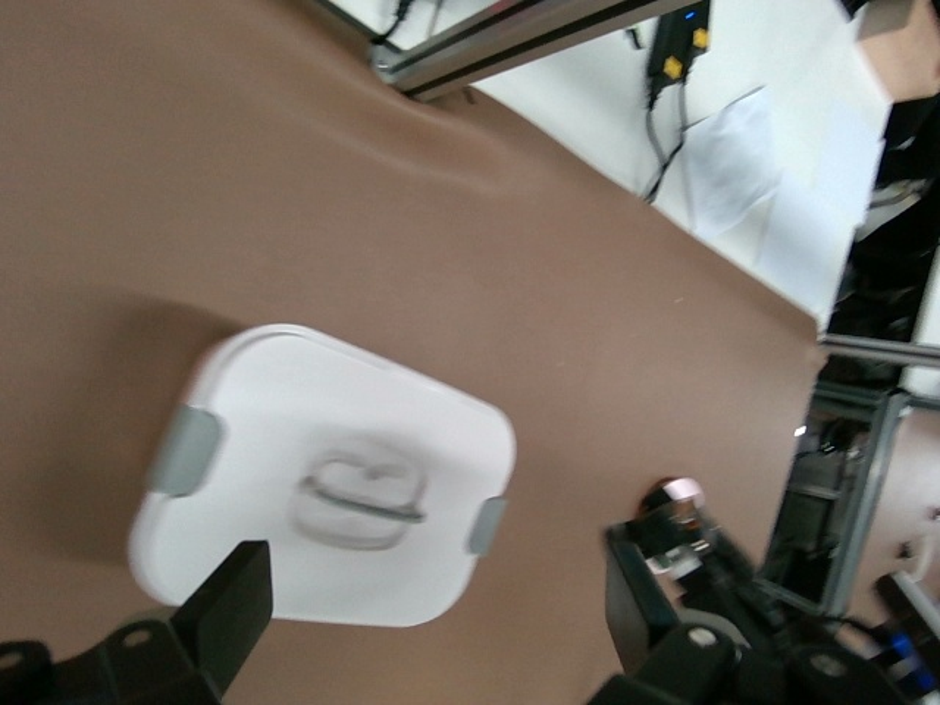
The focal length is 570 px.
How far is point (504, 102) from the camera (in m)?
0.715
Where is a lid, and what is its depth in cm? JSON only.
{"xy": [295, 442], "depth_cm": 46.6}
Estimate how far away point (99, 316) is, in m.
0.500
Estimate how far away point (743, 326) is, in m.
1.116
